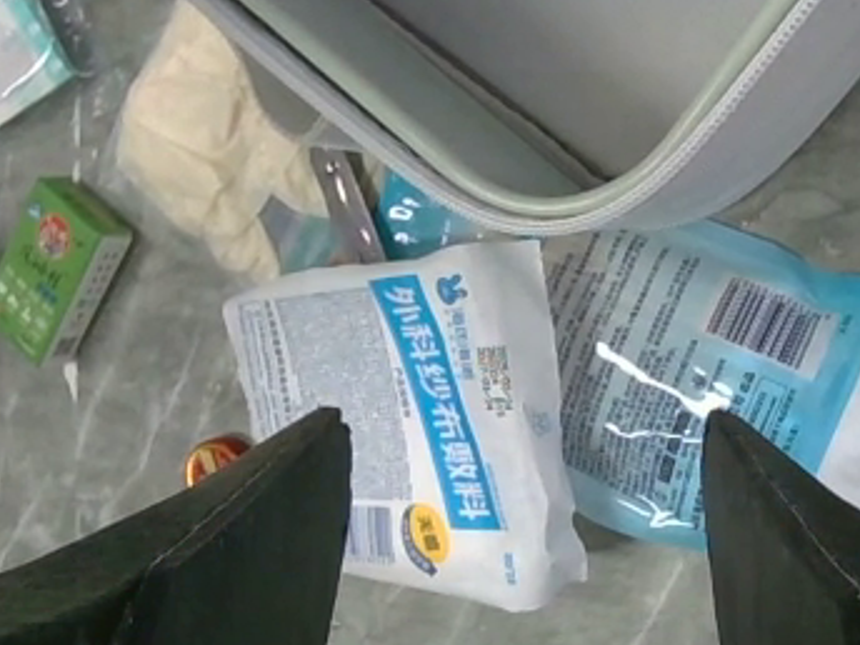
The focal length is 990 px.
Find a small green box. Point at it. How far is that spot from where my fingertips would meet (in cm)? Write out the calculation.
Where the fingertips would meet: at (524, 429), depth ≈ 14.9 cm
Small green box: at (71, 238), depth ≈ 32.9 cm
Ahead = object depth − fingertip depth = 32.9 − 14.9 = 18.0 cm
Right of the fingertips ≈ -15.9 cm
Down from the fingertips ≈ -4.2 cm
Total distance = √(ahead² + right² + down²) = √(18.0² + (-15.9)² + (-4.2)²) = 24.4 cm
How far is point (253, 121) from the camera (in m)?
0.312
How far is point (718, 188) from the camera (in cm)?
22.1
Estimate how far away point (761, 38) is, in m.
0.181
